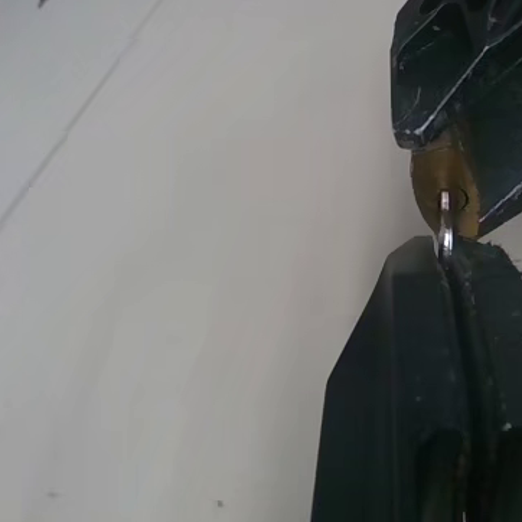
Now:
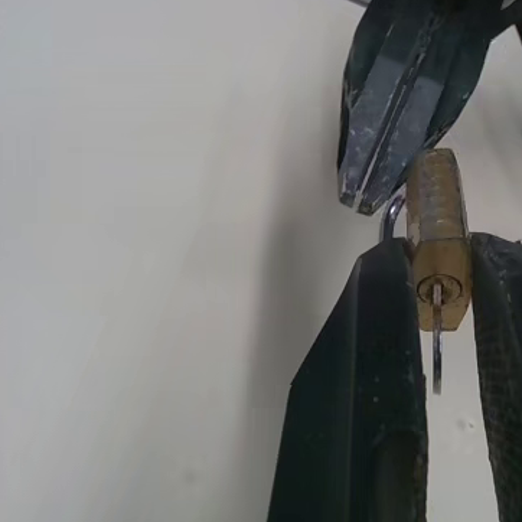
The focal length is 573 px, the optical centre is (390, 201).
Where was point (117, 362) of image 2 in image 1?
[321, 336]
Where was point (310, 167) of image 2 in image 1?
hidden
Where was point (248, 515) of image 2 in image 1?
hidden
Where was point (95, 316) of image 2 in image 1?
[293, 295]
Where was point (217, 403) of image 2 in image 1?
hidden
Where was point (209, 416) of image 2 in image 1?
hidden
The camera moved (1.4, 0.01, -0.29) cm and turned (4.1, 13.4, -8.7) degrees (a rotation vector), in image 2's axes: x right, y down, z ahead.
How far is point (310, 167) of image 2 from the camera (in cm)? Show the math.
In image 1: hidden, so can't triangulate
Depth by eye: about 29.5 cm
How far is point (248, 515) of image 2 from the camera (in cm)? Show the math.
In image 1: hidden, so can't triangulate
Depth by eye: about 17.1 cm
